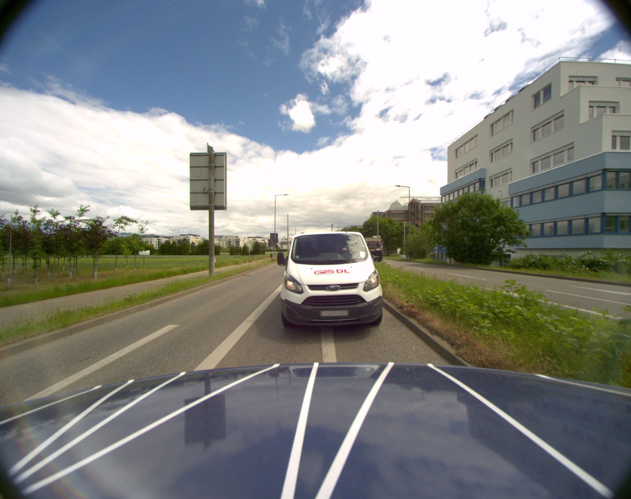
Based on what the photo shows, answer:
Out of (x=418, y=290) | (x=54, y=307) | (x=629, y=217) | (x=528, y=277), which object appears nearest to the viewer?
(x=418, y=290)

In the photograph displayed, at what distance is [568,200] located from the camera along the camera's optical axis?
69.0ft

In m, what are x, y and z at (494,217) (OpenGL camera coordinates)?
(12.77, 2.46, -15.91)

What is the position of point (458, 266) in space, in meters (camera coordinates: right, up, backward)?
(11.62, -1.19, -18.16)

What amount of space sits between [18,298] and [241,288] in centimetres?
901

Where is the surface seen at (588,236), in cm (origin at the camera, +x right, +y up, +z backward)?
(2389, 132, -1947)

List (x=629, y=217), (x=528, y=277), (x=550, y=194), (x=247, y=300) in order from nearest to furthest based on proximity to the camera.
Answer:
(x=247, y=300) → (x=528, y=277) → (x=629, y=217) → (x=550, y=194)

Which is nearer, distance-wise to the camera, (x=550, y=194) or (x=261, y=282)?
(x=261, y=282)

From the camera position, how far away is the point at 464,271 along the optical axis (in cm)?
1548

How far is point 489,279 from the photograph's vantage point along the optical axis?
11.4m

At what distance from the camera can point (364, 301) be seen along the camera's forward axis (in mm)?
3690

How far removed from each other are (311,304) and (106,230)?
21977 mm

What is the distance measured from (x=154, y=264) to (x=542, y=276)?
37543 mm

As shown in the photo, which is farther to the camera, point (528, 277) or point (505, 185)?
point (505, 185)

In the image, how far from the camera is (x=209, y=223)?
12974mm

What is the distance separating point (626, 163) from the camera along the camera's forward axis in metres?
18.4

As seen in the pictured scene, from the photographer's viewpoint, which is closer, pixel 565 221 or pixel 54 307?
pixel 54 307

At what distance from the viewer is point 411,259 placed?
91.3ft

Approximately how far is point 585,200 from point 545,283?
17.9 m

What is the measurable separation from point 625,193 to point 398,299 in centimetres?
2739

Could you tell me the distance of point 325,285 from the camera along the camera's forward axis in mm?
3711

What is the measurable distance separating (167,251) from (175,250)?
2197mm

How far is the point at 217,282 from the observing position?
35.7 ft
